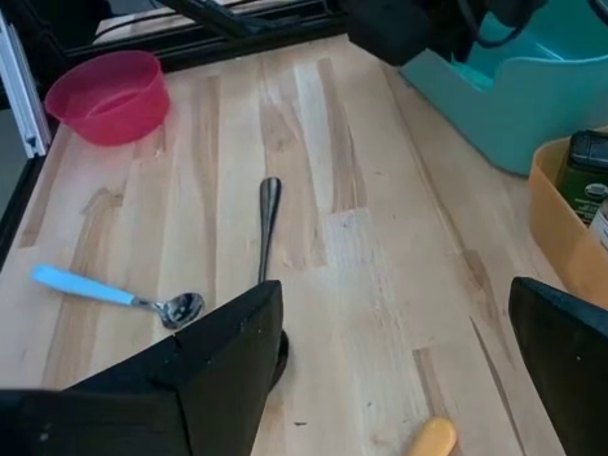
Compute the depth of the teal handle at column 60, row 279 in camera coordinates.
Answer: 32.8cm
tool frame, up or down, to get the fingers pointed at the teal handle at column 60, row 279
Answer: down
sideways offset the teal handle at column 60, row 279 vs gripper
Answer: left 25.2cm
